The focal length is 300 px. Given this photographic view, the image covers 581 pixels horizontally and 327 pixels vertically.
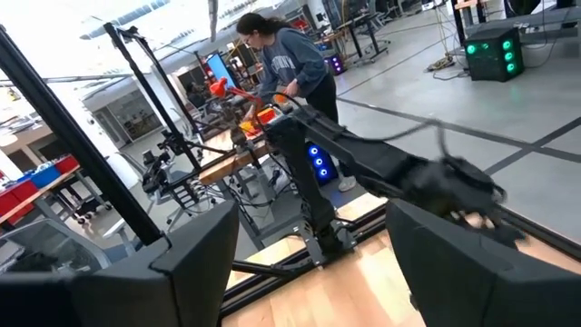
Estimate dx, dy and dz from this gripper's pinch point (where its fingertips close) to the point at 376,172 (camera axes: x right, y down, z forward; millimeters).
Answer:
(118, -3, 327)

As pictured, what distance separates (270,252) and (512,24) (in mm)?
3536

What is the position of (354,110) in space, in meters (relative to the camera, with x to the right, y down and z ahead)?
(0.961, -0.752, 4.345)

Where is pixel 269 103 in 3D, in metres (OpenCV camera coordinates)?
(-0.155, -0.448, 2.271)

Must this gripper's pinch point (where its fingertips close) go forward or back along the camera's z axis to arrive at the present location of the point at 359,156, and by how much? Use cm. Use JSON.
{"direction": "forward", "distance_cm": 35.4}

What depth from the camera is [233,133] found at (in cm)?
204.4

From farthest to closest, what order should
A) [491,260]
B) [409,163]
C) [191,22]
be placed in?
[191,22]
[409,163]
[491,260]

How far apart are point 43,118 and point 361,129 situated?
337.2 centimetres

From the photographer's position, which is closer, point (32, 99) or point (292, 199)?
point (32, 99)

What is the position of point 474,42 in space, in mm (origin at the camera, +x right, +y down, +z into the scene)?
(2042, -1313, 3221)

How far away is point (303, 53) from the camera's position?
2.041 m

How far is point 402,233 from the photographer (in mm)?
93

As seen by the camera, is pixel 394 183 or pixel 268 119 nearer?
pixel 394 183

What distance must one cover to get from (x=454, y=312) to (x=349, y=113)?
443.4 cm

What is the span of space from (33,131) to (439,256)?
19.901 feet

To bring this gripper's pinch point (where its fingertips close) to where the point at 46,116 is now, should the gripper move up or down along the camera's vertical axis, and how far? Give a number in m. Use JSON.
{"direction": "up", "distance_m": 0.103}

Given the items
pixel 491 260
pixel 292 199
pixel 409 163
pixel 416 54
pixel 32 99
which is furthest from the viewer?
pixel 416 54

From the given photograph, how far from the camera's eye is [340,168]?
104.04 inches

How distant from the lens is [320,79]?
2141 millimetres

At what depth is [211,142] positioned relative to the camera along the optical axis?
2.503 m

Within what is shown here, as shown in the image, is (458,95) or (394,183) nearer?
(394,183)

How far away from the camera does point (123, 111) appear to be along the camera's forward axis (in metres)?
4.814

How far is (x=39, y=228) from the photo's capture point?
1.852 metres

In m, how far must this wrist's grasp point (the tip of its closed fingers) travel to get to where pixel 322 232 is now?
0.690

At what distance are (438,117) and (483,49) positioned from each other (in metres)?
0.943

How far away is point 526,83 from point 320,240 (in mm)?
3235

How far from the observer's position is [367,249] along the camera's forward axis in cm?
76.1
